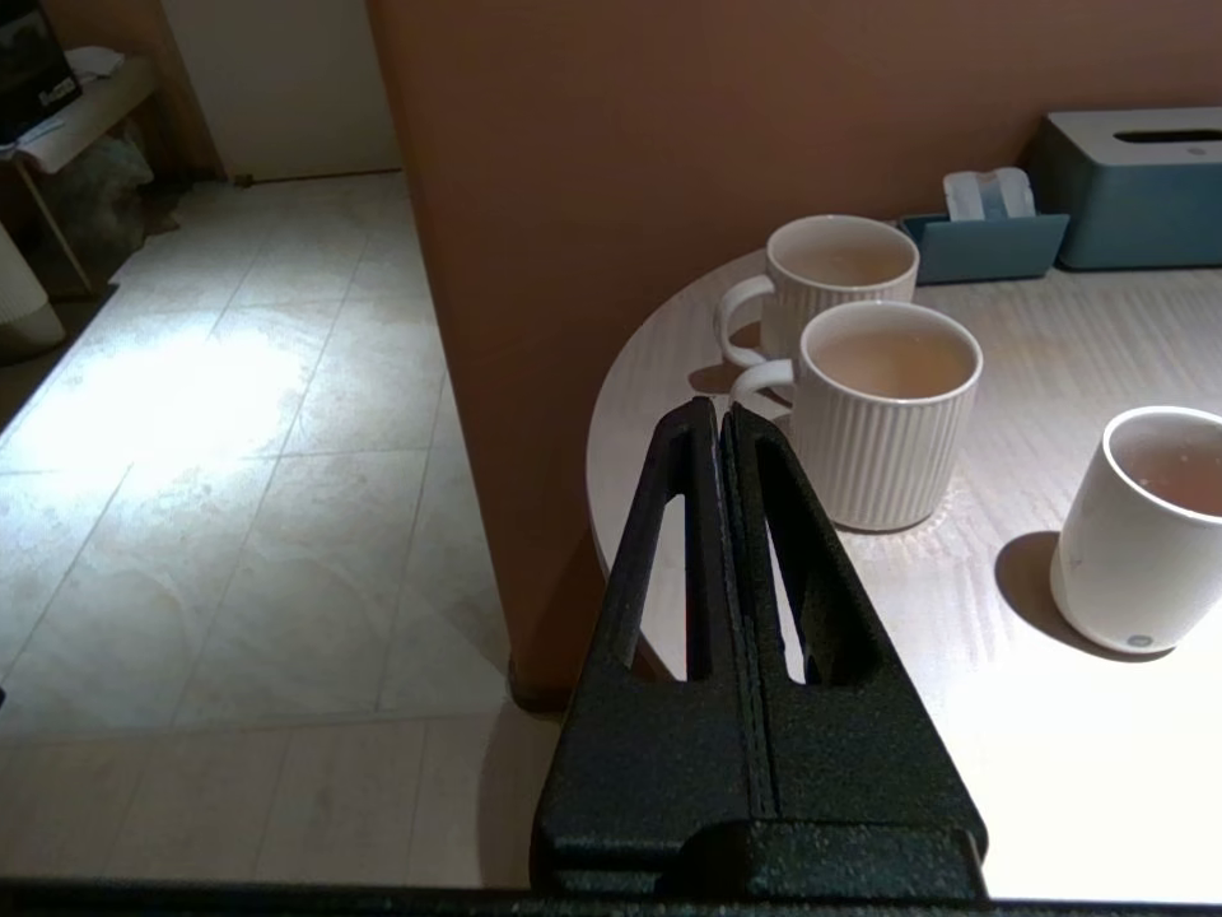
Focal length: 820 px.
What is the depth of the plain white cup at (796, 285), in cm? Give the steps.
True span ≈ 13.9 cm
Edges: (713, 324), (907, 235)
Apparent span = √((907 - 713)² + (324 - 235)²) = 213 px
Depth = focal length · true span / apparent span = 820 · 13.9 / 213 = 53.5 cm
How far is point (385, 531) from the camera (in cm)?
140.4
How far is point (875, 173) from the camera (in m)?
0.71
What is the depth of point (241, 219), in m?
2.23
